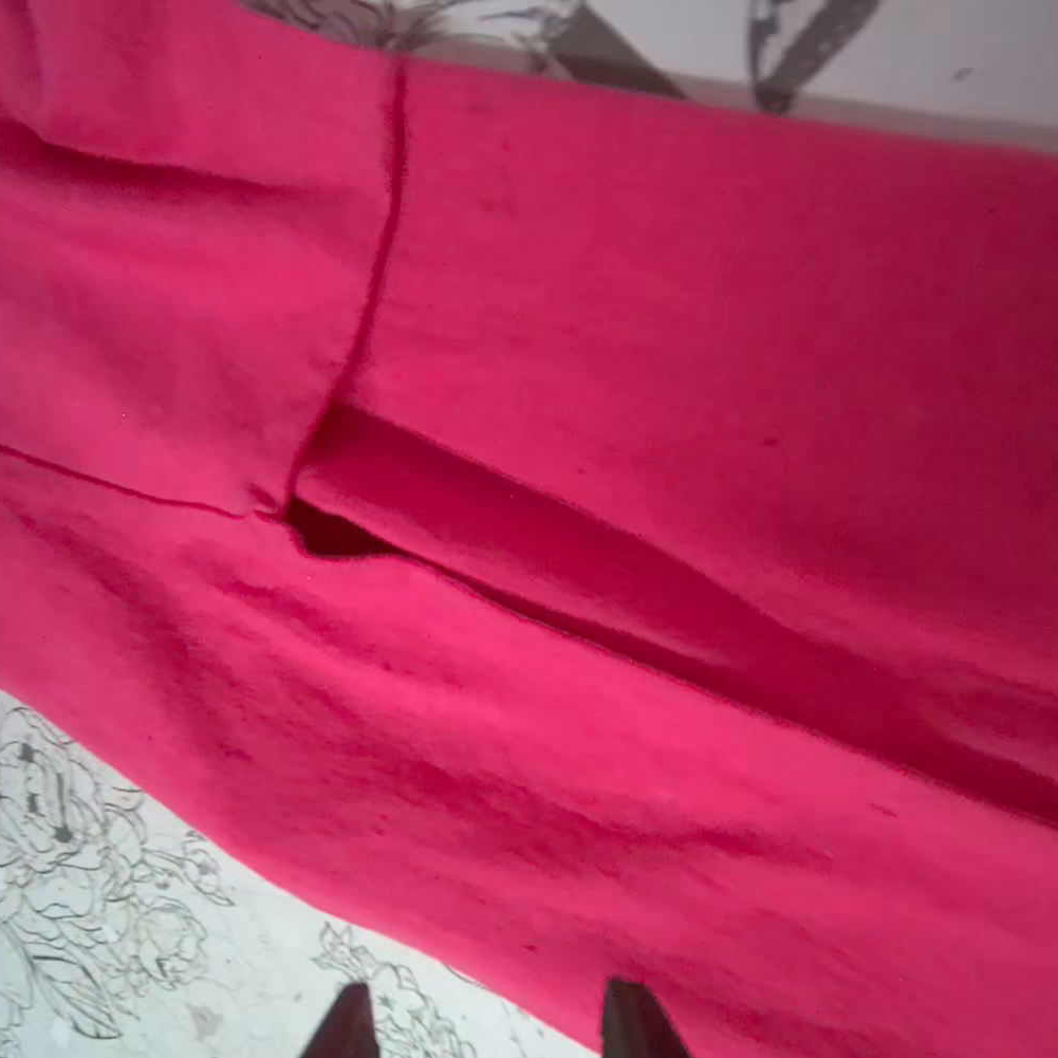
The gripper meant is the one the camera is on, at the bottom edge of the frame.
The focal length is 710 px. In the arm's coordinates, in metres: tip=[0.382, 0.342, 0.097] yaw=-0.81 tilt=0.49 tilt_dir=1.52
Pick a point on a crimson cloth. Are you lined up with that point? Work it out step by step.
Crimson cloth: at (802, 574)
Where the gripper would land: (610, 821)
Error right in the picture ≈ 0.038 m
Error up in the picture ≈ 0.055 m
Picture right, in the arm's axes = (cos(yaw), sin(yaw)) = (cos(-0.81), sin(-0.81)) = (0.689, -0.724)
Picture up, in the arm's axes = (-sin(yaw), cos(yaw)) = (0.724, 0.689)
Move = error right × picture right + error up × picture up = 0.038 × (0.689, -0.724) + 0.055 × (0.724, 0.689) = (0.066, 0.010) m
Goal = tip + move = (0.382, 0.342) + (0.066, 0.010) = (0.448, 0.352) m
Distance to move = √(0.066² + 0.010²) = 0.067 m
Lined up (within 0.02 m)? 0.067 ≥ 0.02, so no
